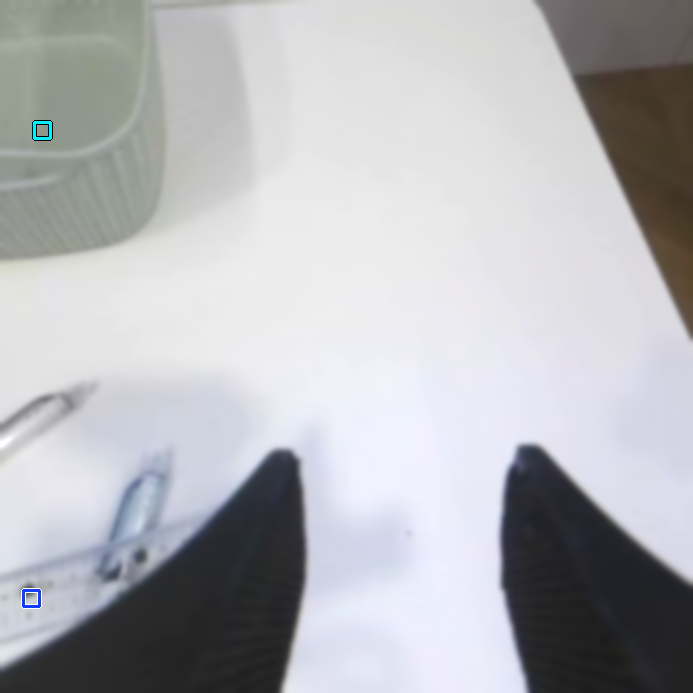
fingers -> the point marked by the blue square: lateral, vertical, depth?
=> Go 16.0cm to the left, 16.8cm down and 14.0cm forward.
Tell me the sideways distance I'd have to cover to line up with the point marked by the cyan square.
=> Just about 21.6cm to the left.
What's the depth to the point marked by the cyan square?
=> The camera is 44.5cm from the point marked by the cyan square.
